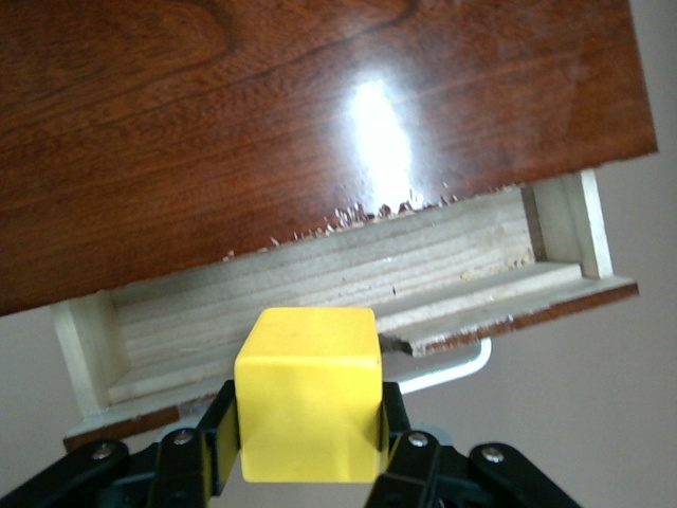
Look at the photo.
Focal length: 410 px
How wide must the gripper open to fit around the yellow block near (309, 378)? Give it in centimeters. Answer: ~4.8 centimeters
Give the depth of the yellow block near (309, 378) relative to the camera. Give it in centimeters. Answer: ~13.5 centimeters
